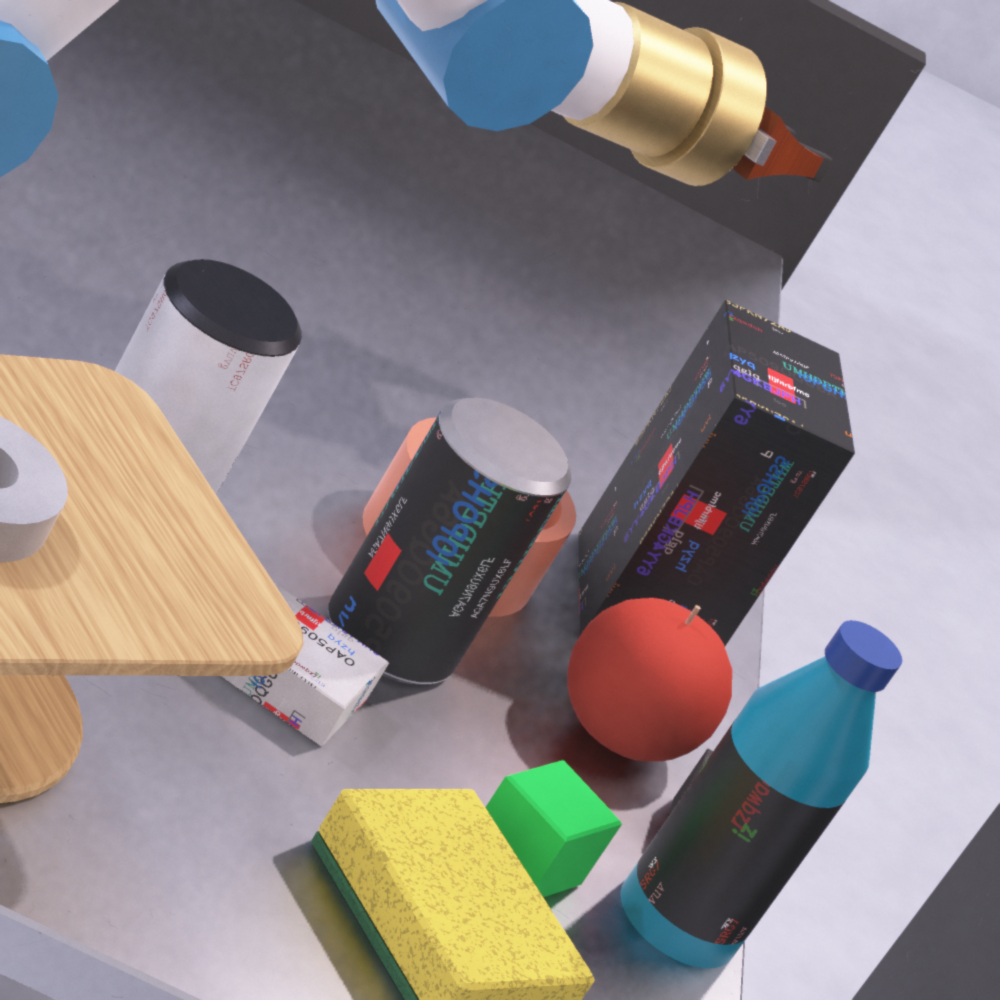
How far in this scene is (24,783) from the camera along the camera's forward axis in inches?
49.30

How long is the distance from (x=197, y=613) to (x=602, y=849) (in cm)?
24.7

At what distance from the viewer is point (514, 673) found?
1.50 m

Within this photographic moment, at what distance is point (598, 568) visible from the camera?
5.176 feet

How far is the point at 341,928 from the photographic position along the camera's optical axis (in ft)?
4.23

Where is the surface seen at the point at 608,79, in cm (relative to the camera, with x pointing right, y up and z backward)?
(5.2, 20.3, -154.0)

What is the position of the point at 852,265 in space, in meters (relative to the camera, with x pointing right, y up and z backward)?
(0.441, 0.293, -3.994)

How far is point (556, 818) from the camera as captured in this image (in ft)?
4.43

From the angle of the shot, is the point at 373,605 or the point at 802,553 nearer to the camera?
the point at 373,605

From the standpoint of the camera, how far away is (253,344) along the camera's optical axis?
4.515 feet

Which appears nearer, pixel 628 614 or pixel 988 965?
pixel 628 614

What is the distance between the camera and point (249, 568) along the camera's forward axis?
126.8cm

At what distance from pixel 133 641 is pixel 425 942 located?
7.01 inches

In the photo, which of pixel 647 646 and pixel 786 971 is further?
pixel 786 971

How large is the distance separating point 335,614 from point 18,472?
27.5 cm

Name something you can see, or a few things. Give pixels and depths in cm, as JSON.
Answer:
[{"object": "bottle", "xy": [761, 802], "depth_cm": 134.1}, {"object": "box", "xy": [720, 475], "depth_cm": 150.8}]

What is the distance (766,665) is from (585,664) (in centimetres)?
164.2

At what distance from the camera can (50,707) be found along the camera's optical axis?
1.30 m
